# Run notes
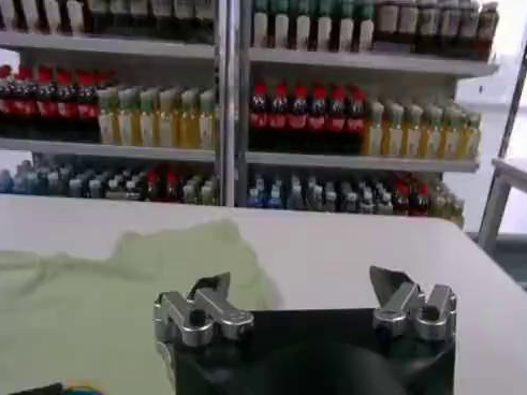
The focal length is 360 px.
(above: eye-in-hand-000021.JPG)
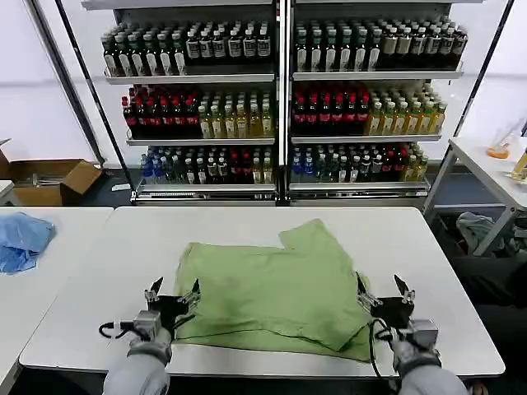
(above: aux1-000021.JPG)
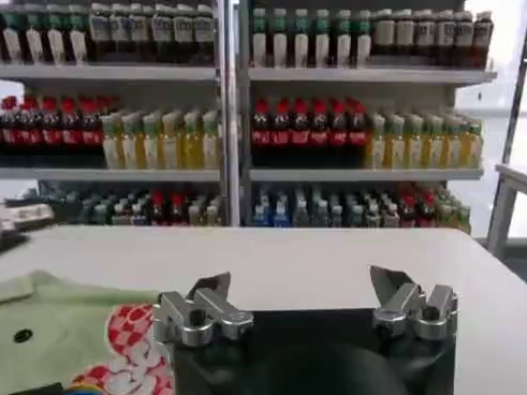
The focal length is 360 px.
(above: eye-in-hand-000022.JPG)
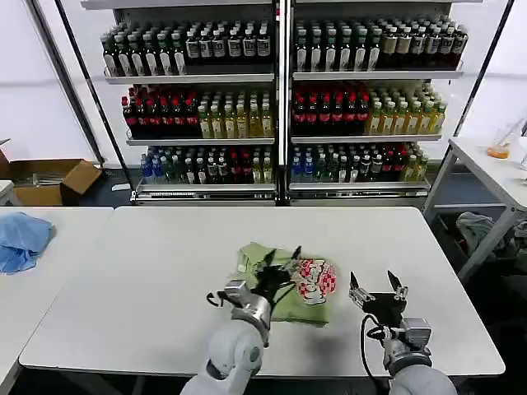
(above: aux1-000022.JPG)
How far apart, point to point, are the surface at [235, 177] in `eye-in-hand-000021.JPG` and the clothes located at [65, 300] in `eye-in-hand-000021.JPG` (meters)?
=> Looks like 0.98 m.
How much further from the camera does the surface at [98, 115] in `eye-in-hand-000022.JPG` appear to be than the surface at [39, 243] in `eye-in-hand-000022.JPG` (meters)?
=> 0.77 m, approximately.
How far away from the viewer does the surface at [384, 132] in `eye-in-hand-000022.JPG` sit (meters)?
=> Somewhere near 1.32 m.
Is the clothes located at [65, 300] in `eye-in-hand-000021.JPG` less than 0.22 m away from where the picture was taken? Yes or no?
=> No
